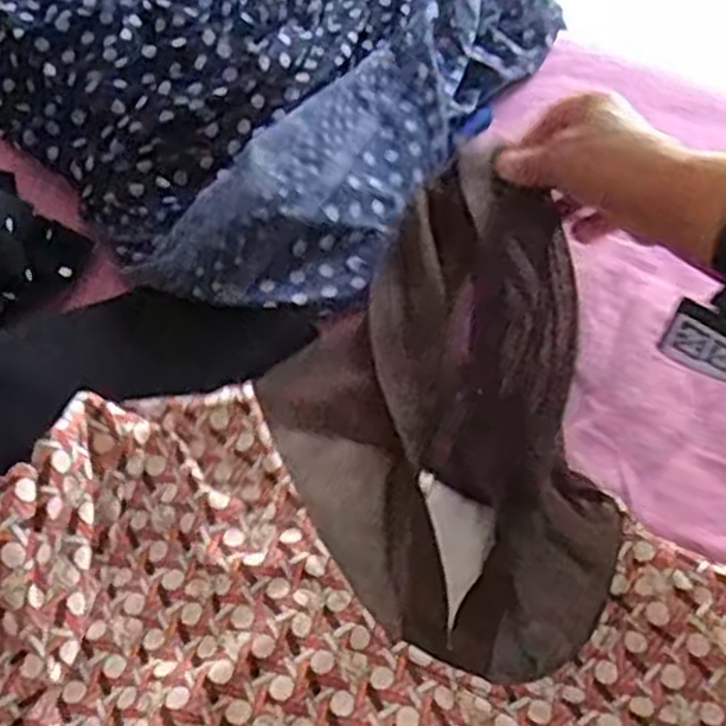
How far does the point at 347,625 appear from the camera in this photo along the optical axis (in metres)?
0.416

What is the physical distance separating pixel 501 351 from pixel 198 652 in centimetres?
22.8

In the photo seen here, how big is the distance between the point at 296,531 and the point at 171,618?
7.0 cm

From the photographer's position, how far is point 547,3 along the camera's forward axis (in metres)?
0.744

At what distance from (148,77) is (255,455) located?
27.8 centimetres

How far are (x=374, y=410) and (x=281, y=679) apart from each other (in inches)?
5.79

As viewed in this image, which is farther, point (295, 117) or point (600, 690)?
point (295, 117)

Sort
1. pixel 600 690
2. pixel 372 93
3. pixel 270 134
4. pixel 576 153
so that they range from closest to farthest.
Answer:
pixel 600 690
pixel 576 153
pixel 270 134
pixel 372 93

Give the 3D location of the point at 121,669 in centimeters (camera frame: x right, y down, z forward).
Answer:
(-11.0, 14.0, 41.6)

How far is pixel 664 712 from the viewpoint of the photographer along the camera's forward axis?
1.352ft

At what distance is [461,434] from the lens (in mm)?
489

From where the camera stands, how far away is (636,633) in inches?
16.91

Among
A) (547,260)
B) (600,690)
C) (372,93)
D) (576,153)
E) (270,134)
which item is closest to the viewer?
(600,690)

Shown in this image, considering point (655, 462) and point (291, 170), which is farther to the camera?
point (291, 170)

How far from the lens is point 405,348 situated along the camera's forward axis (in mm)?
503

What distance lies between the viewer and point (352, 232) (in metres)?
0.580

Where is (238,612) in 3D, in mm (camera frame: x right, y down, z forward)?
(-56, 112, 412)

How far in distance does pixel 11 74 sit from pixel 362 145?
0.247 metres

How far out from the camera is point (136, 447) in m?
0.456

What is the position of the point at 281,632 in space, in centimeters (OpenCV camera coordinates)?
(-3.6, 11.9, 40.8)

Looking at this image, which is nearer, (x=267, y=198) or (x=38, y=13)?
(x=267, y=198)

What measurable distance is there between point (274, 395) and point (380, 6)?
38.3cm

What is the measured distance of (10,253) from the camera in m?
0.519
